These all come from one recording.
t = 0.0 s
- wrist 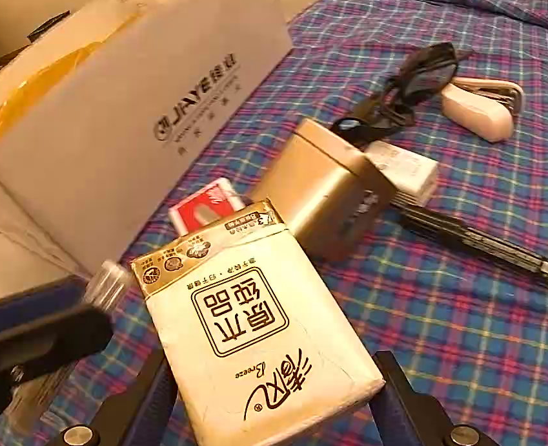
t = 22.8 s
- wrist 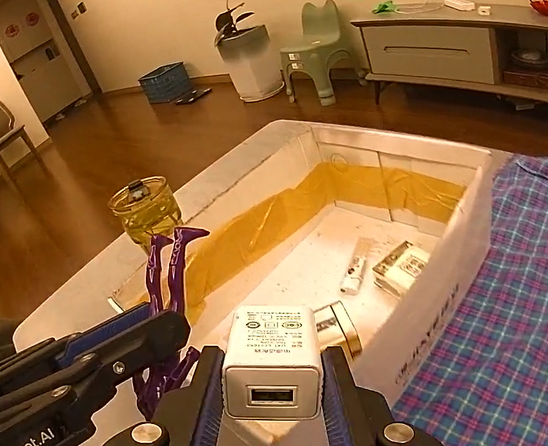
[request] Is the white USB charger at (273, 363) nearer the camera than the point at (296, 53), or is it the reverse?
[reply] the white USB charger at (273, 363)
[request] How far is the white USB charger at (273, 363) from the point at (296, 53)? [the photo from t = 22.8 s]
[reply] 208.8 centimetres
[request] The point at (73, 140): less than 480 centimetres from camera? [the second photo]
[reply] yes
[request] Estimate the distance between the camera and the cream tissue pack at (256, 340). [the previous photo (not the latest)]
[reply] 10.3 centimetres
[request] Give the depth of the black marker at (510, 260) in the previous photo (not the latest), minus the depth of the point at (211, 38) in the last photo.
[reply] -267.0 centimetres
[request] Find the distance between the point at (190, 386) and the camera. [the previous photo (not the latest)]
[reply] 9.7 centimetres
